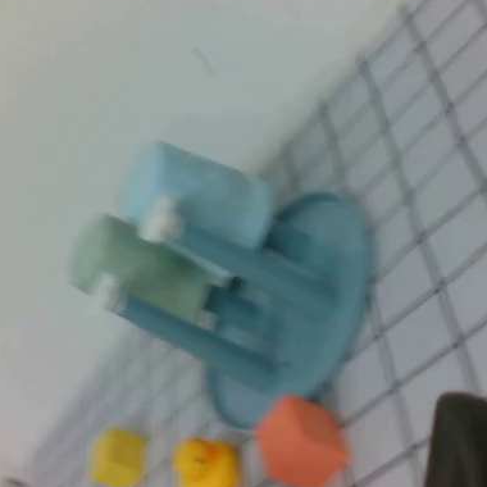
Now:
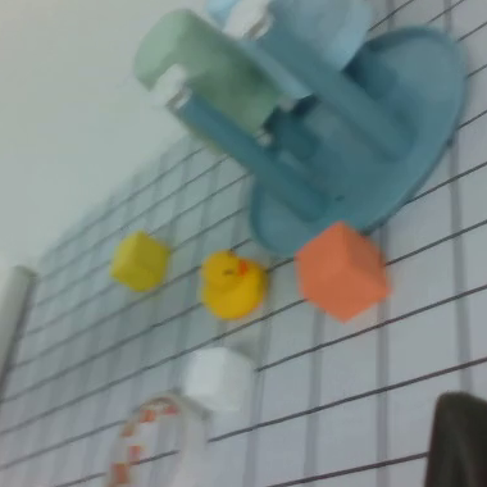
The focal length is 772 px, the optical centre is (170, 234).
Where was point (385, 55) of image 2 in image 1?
[295, 222]
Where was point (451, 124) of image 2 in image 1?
[365, 280]
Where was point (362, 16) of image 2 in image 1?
[262, 198]
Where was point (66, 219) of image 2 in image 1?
[43, 420]
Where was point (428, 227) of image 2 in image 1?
[369, 383]
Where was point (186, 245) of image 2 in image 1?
[159, 431]
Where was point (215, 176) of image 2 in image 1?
[174, 359]
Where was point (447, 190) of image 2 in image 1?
[376, 345]
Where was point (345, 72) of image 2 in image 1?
[261, 247]
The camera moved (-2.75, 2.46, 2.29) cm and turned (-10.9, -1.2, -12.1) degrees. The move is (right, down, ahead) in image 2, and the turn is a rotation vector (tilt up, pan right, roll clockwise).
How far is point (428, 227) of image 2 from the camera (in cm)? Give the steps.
In image 1: (369, 383)
Lens distortion: small
Corrected for the turn = (369, 383) rotated by (10.9, 1.2, 12.1) degrees = (362, 275)
Disparity in x = 362 - 428 = -66 px
Pixels from centre = 362 - 170 = 192 px
Depth = (focal length · move right - pixels from centre · move ahead) / disparity = (772 · (-2.75) - 192 · 2.29) / (-66) = (-2123 - 439.68) / (-66) = -2562.68 / (-66) = 38.8 cm
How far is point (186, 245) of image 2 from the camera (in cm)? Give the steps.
In image 1: (159, 431)
Lens distortion: small
Corrected for the turn = (159, 431) rotated by (10.9, 1.2, 12.1) degrees = (151, 276)
Disparity in x = 151 - 186 = -35 px
Pixels from centre = 151 - 170 = -19 px
Depth = (focal length · move right - pixels from centre · move ahead) / disparity = (772 · (-2.75) - (-19) · 2.29) / (-35) = (-2123 - (-43.51)) / (-35) = -2079.49 / (-35) = 59.4 cm
